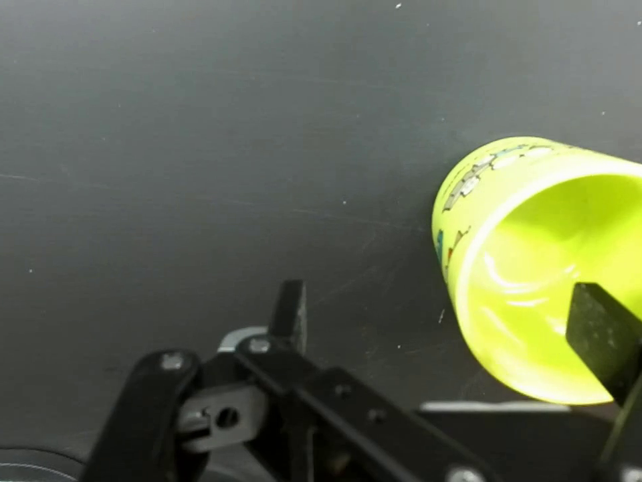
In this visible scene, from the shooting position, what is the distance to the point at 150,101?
0.249 m

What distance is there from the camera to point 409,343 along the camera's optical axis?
276 mm

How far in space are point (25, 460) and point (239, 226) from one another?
0.720ft

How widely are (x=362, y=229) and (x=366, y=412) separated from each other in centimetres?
17.7

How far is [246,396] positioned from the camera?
0.112m

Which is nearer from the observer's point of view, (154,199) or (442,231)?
(442,231)

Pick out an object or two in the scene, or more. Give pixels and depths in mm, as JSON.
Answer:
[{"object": "cup", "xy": [587, 231], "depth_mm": 219}]

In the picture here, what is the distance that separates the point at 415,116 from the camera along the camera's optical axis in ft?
0.777

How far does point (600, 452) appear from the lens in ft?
0.271

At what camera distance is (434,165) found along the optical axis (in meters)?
0.243

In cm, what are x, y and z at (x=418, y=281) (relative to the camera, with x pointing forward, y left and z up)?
(26.3, -5.3, -2.2)

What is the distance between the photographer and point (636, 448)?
7.2 cm

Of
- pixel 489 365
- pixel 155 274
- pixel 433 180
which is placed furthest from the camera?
pixel 155 274

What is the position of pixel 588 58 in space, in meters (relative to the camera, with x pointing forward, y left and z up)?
(0.220, -0.123, 0.084)

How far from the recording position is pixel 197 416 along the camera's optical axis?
110mm

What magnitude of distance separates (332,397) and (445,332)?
19.6cm

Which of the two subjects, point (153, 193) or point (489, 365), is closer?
point (489, 365)

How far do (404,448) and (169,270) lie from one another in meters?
0.225
